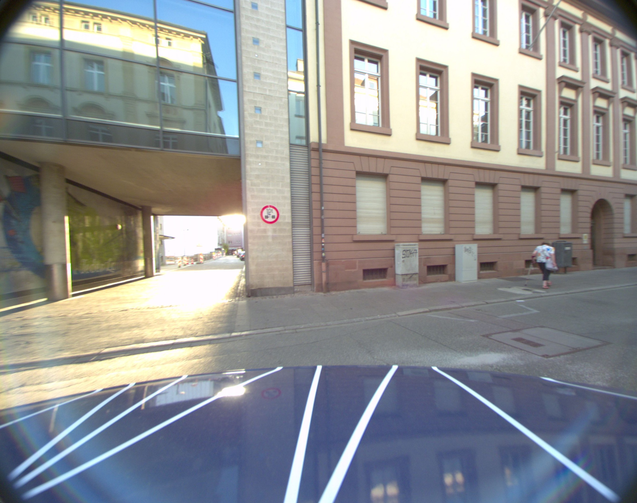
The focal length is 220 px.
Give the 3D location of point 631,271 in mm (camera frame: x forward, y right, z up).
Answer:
(11561, 16101, -910)

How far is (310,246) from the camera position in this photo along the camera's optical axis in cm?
727

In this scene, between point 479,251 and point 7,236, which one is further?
point 479,251

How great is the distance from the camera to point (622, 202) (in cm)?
1217

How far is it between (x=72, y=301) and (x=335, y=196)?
30.4 feet

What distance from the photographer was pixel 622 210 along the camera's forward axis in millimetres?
12172

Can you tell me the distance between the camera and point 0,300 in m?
5.97

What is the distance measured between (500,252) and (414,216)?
4547 mm

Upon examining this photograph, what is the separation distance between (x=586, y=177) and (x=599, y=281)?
5542 mm

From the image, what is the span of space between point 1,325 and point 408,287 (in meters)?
10.5

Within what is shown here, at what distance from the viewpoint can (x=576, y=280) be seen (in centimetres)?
923

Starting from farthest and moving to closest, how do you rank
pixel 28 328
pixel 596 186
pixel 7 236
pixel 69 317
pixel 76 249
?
pixel 596 186 > pixel 76 249 > pixel 7 236 > pixel 69 317 > pixel 28 328

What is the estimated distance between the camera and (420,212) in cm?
823

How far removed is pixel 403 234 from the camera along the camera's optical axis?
799cm

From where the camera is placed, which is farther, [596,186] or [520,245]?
[596,186]

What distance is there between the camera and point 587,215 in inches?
442

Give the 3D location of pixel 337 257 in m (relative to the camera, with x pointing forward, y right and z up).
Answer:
(7.31, 0.58, -0.11)

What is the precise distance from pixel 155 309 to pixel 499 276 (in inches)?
490

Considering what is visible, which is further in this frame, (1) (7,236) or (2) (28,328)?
(1) (7,236)

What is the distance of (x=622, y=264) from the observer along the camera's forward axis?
39.9ft

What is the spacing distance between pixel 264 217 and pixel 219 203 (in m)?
7.33

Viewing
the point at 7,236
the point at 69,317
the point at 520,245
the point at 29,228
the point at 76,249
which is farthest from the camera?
the point at 520,245

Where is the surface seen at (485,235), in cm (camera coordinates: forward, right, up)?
(948, 702, 80)
